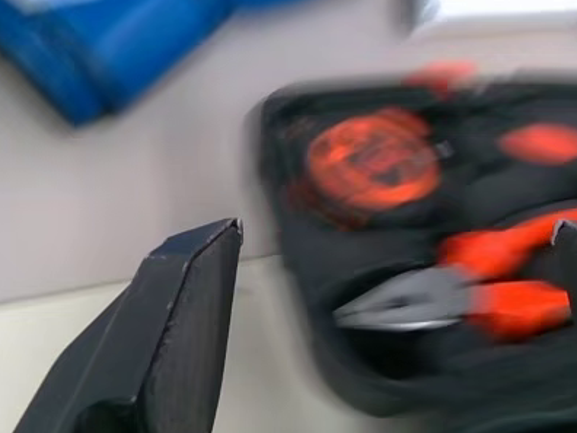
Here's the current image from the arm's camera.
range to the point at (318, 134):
215 millimetres
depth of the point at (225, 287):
95 millimetres
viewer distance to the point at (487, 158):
224 millimetres
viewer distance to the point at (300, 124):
216 millimetres
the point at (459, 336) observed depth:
173 millimetres
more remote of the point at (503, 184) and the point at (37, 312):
The point at (503, 184)
